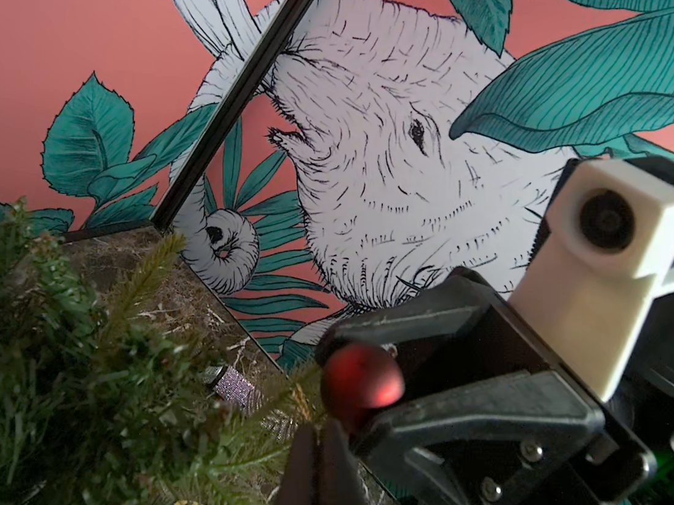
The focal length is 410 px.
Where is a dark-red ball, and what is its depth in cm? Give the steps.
Position in the image: (362, 384)
Edge pixels: (326, 406), (392, 357)
Span in pixels = √((392 - 326)² + (406 - 357)²) = 82 px
True span ≈ 2.4 cm
Depth = focal length · true span / span in pixels = 410 · 2.4 / 82 = 12.0 cm
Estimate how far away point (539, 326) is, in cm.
15.9
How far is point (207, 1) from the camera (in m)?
0.620
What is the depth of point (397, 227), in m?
0.731
